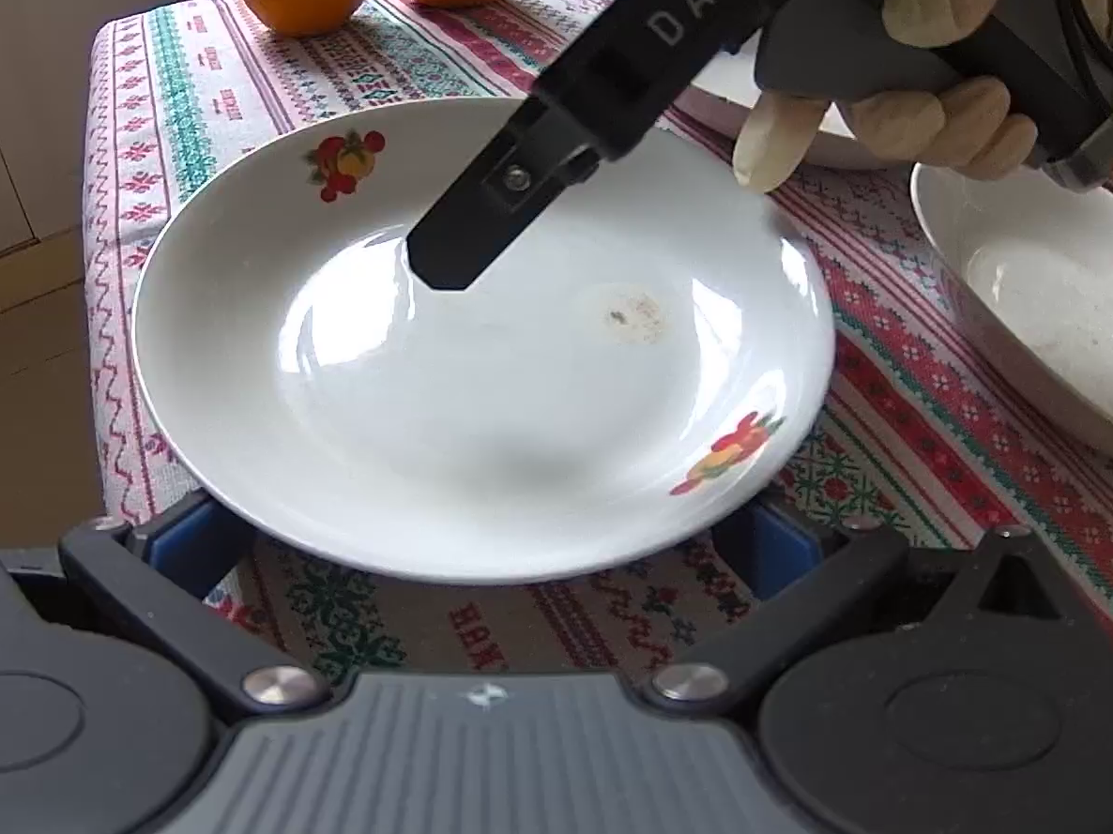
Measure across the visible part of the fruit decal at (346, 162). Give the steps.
True size ~ 2.7 cm
Edges: (310, 177), (384, 147)
Size in the image = sqrt((384 - 310)**2 + (177 - 147)**2) = 80 px
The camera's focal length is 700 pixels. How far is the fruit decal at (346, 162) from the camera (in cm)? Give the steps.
Depth = focal length * true size / size in the image = 700 * 2.7 / 80 = 23.6 cm
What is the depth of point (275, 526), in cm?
11.1
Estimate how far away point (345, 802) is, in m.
0.045
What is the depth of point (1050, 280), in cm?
21.9
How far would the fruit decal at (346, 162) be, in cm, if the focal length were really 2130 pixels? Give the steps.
Depth = focal length * true size / size in the image = 2130 * 2.7 / 80 = 71.9 cm
